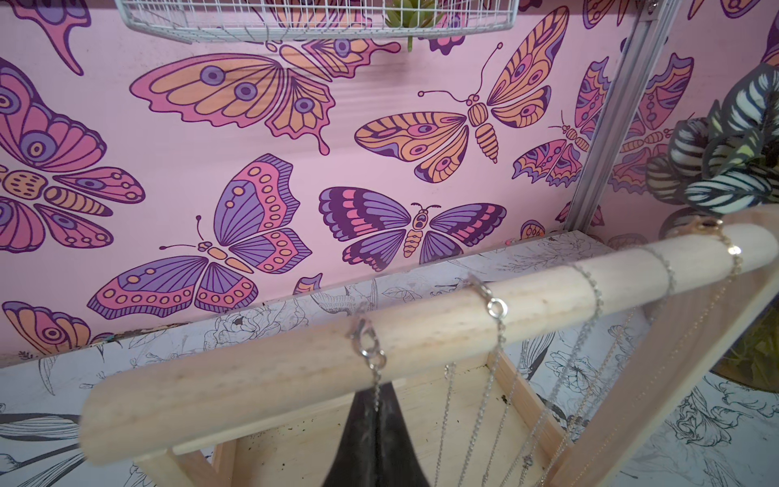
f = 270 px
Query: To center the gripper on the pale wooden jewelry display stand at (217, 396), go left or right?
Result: left
